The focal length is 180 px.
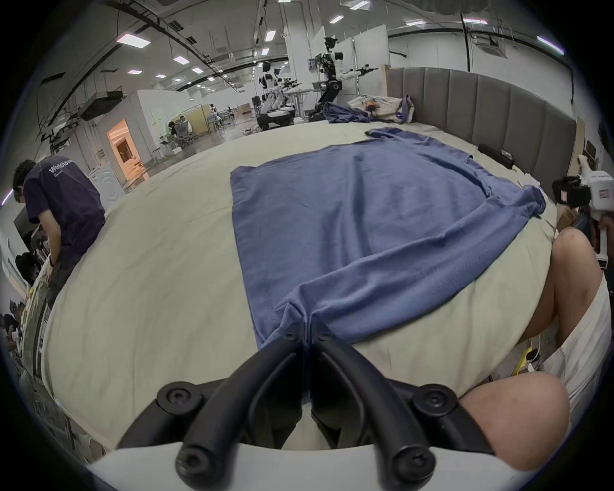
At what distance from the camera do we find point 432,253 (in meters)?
0.165

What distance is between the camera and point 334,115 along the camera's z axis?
835 mm

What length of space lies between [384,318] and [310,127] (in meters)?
0.851

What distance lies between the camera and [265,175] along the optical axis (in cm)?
36.1

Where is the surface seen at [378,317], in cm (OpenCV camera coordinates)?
(5.8, 5.9, 13.4)

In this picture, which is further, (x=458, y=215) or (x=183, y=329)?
(x=458, y=215)

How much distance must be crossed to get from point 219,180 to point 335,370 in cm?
45.6

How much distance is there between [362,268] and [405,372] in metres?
0.098

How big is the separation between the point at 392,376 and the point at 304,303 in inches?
3.62

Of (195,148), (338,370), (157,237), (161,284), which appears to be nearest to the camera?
(338,370)

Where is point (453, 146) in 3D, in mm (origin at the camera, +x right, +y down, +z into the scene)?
(529, -362, 448)

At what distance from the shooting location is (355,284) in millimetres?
152

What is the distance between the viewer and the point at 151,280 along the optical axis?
0.196 m

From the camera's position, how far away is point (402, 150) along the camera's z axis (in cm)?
39.2

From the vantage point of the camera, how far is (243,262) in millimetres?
198

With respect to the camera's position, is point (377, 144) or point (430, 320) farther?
point (377, 144)

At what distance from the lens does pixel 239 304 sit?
0.161m

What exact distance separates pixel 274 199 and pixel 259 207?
0.094 feet

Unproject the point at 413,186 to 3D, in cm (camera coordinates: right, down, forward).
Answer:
(18.7, -10.5, 27.2)

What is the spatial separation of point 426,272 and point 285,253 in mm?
150

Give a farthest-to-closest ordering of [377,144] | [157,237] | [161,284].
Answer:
[377,144]
[157,237]
[161,284]

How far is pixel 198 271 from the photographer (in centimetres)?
19.7

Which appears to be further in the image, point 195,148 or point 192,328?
point 195,148
